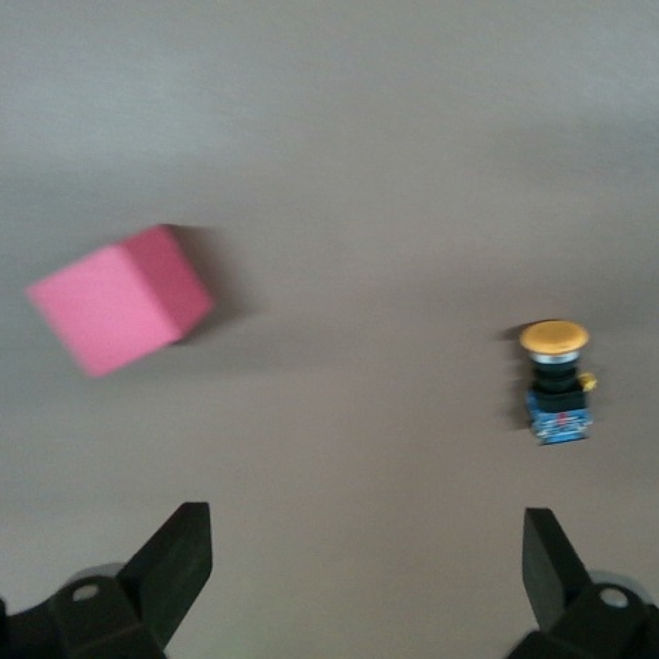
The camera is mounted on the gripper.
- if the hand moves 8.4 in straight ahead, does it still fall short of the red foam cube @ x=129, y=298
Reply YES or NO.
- NO
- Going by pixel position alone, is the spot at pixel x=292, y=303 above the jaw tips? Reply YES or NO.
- YES.
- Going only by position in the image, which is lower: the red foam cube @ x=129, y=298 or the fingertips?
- In the image, the fingertips appear lower than the red foam cube @ x=129, y=298.
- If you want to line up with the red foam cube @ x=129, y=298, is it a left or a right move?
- Left, judging by the image.
